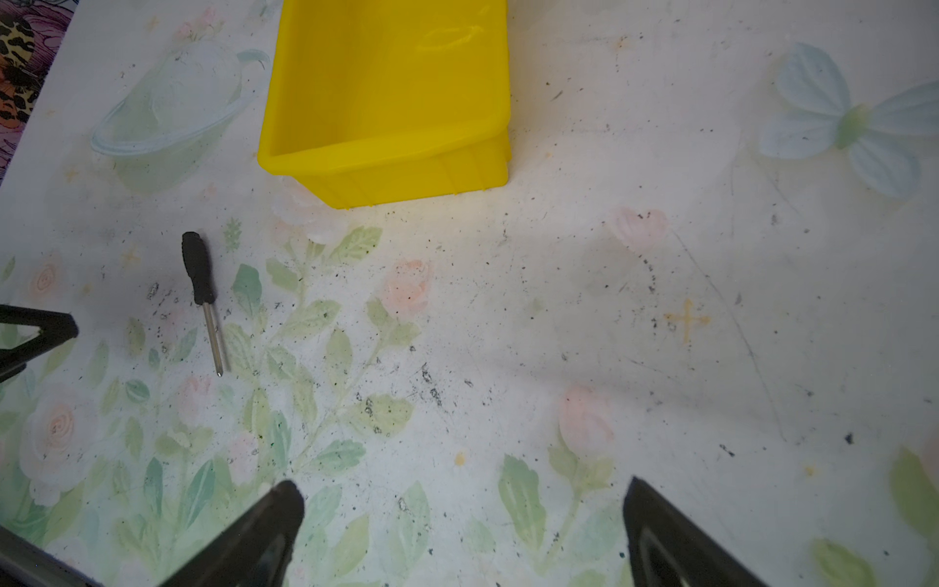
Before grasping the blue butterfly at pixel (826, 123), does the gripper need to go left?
No.
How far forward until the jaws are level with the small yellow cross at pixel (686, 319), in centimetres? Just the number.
12
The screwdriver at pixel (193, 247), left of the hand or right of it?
left
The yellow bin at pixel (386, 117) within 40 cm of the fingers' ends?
Yes.
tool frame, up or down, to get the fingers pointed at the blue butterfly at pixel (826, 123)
up
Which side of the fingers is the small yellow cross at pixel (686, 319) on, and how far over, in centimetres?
right 14
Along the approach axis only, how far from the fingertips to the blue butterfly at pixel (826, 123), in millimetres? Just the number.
172
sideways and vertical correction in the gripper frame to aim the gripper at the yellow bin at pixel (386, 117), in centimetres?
left 6 / up 10
